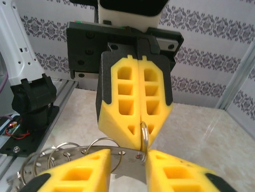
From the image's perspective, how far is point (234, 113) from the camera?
738 mm

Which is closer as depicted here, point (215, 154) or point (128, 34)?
point (128, 34)

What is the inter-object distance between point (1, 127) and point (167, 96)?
0.484 m

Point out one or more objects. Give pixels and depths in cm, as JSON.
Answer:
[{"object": "coil", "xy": [144, 134], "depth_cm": 9.8}]

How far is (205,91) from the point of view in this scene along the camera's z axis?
30.38 inches

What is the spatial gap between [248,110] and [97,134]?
0.648 metres

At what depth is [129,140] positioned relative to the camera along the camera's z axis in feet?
0.321

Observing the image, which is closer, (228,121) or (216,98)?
(228,121)

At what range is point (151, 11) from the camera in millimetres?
112

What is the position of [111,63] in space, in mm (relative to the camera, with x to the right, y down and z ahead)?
(-11, -24, 108)

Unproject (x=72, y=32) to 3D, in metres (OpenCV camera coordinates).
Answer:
(-0.040, -0.047, 0.112)

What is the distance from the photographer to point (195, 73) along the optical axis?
0.722 meters

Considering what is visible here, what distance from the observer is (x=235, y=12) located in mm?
597

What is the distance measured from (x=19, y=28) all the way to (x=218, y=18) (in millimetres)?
666

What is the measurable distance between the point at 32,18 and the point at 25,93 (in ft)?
1.297

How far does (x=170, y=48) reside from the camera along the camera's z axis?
148mm

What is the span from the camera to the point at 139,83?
10.9 centimetres

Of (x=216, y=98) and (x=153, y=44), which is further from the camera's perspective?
(x=216, y=98)
